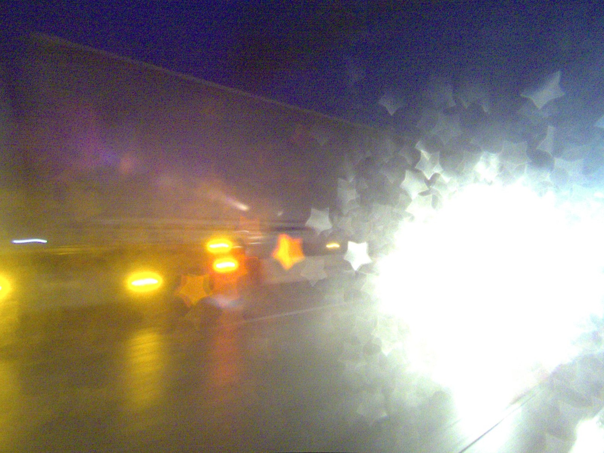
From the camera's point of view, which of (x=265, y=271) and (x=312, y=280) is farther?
(x=312, y=280)

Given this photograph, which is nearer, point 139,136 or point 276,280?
point 139,136

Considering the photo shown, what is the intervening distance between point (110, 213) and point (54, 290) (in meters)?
1.25

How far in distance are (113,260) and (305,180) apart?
4033 mm

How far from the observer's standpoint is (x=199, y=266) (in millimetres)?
6615

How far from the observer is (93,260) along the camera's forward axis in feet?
18.7

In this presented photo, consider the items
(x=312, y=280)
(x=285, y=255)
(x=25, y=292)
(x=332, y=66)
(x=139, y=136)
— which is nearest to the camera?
(x=332, y=66)

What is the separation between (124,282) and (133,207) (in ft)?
3.74

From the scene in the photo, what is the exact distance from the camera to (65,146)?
542 centimetres

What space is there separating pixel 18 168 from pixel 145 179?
1.59 m

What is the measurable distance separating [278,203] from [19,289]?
4.37 m

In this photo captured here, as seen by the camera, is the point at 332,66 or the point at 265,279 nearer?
the point at 332,66

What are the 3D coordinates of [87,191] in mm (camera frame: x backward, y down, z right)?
(-5651, -495, -3164)

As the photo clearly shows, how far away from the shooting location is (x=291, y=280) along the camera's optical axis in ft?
26.3

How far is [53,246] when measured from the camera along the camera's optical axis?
5.39m

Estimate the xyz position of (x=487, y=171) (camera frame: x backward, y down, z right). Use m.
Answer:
(-13.57, -1.96, 6.86)

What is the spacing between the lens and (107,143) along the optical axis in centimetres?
573

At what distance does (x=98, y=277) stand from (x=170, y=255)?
108 centimetres

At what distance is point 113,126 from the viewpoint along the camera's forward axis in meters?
5.76

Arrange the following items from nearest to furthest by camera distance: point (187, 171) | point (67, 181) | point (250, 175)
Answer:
point (67, 181) → point (187, 171) → point (250, 175)

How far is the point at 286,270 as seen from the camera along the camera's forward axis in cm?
786

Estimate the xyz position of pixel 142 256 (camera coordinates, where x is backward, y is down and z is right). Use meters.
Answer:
(-6.07, 0.46, -2.54)

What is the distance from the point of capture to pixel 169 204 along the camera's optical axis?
6.30 m
